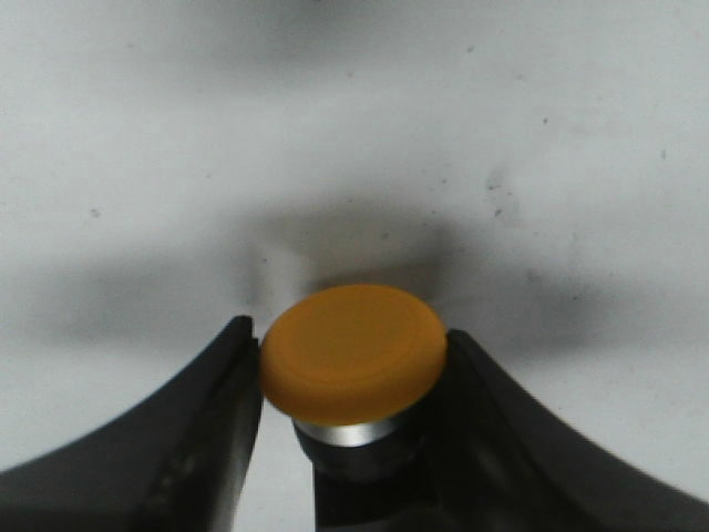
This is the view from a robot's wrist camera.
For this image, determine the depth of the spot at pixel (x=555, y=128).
roughly 11.9 cm
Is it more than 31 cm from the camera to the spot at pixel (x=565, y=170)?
no
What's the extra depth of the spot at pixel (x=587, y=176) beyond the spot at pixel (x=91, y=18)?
roughly 2.1 cm
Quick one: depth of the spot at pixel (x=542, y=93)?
roughly 11.6 cm
